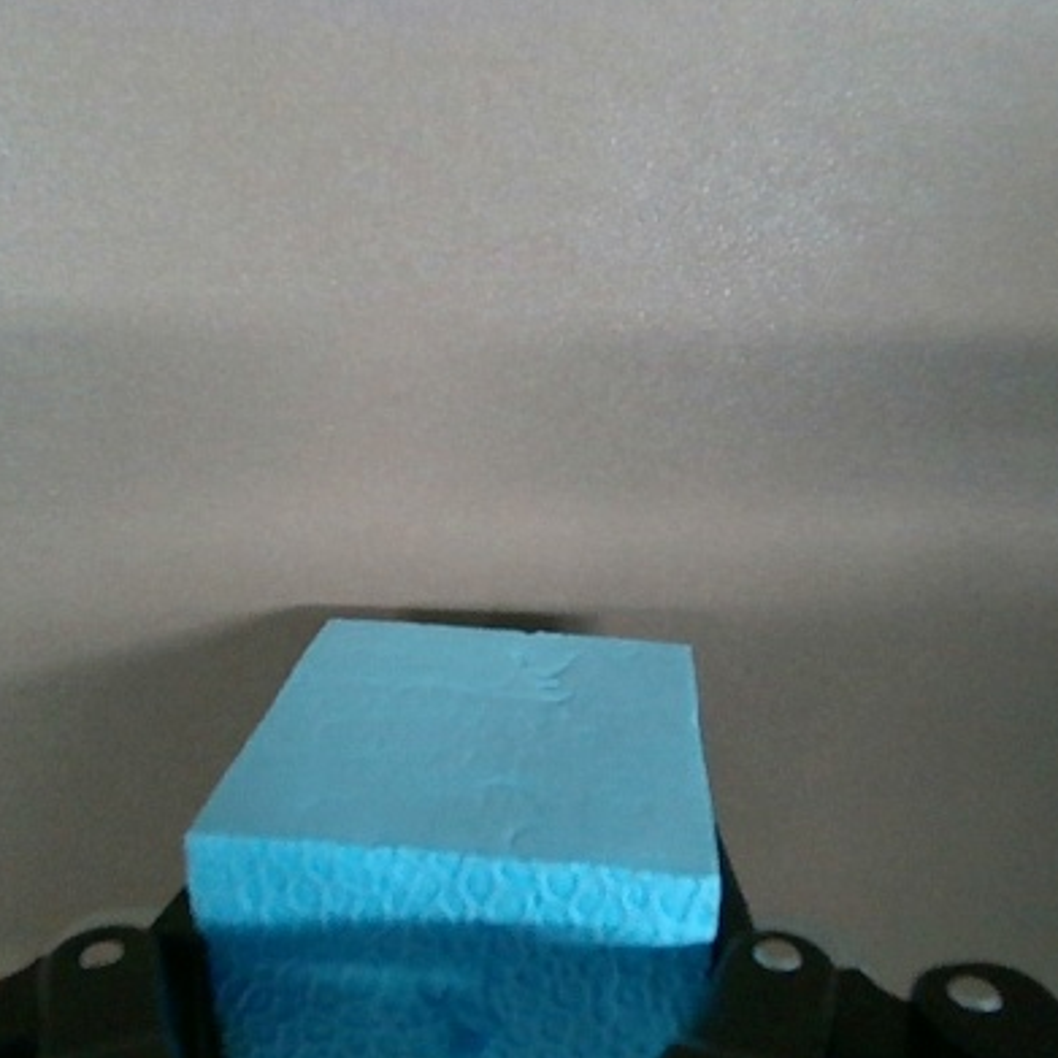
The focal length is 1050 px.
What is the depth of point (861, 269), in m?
0.189
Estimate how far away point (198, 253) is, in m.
0.171
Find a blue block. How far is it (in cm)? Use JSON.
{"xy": [455, 880], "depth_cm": 11.2}
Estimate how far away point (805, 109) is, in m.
0.182
